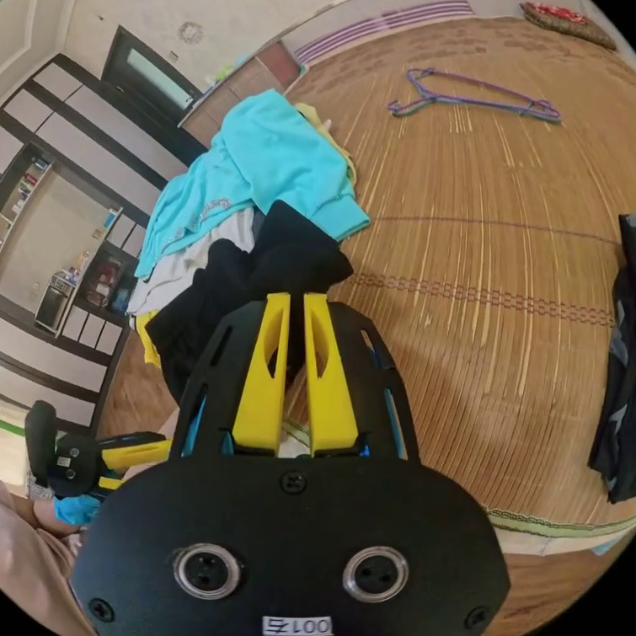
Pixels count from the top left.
> Would you say pixel x=114, y=143 sits under 1 m away from the camera?
no
> Can you measure pixel x=398, y=202 to pixel x=181, y=168? [metres]
My estimate is 3.49 m.
> What depth does the camera see pixel x=152, y=131 at? [metres]
Roughly 1.97 m.
> Could you estimate how far pixel x=123, y=254 is from the camera? [metres]
2.25 m from the camera.
